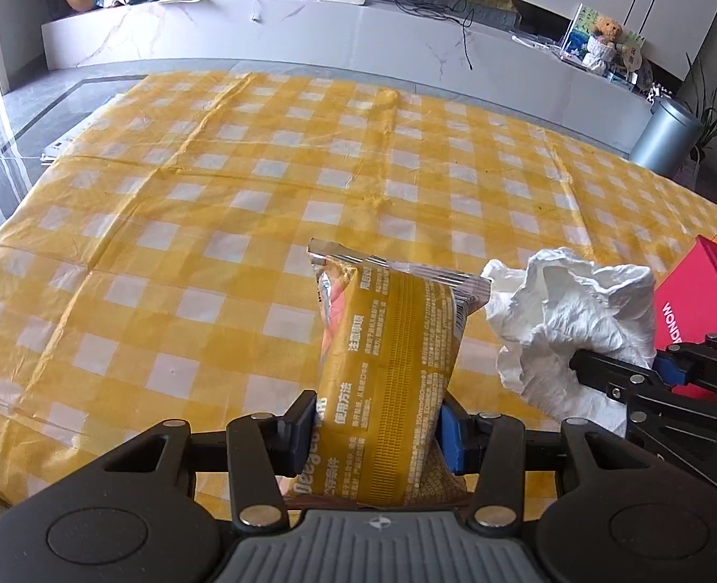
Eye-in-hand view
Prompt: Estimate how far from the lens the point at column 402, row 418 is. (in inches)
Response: about 5.0 inches

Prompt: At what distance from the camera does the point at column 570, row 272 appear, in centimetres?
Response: about 16.7 centimetres

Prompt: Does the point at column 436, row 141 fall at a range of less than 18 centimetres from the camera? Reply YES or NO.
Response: NO

